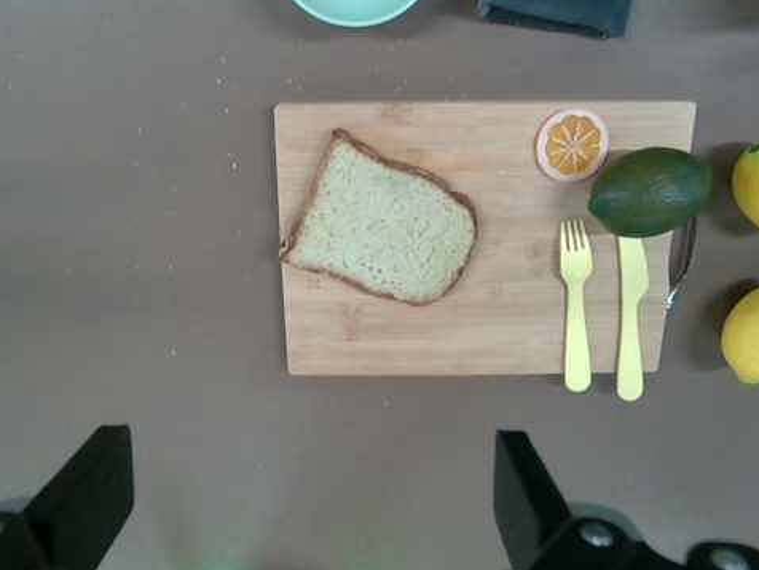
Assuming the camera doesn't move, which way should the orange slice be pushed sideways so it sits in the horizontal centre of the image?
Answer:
left
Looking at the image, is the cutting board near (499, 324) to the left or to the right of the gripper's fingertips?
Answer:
right
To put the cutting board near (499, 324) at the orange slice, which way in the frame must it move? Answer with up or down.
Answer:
up
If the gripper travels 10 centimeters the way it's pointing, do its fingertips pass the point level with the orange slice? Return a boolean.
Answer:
false
